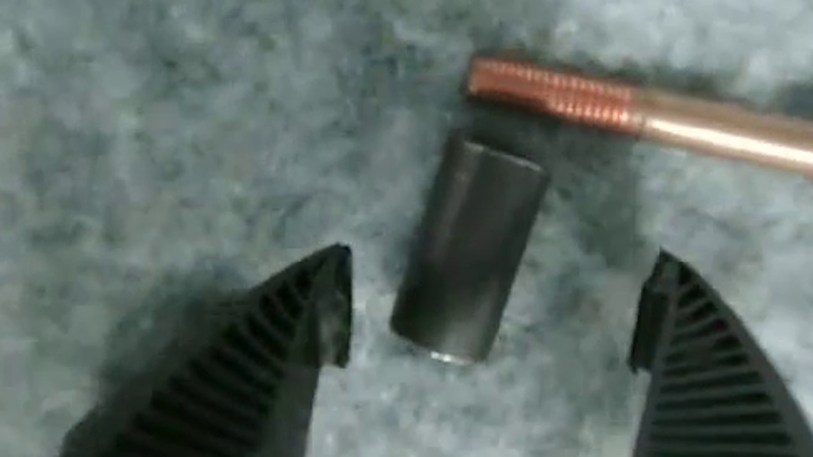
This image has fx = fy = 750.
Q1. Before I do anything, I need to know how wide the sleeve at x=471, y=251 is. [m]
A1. 0.018 m

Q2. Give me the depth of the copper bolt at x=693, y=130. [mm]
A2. 124 mm

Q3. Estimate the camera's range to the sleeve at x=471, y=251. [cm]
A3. 12.3 cm

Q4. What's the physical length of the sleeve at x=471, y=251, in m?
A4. 0.035 m

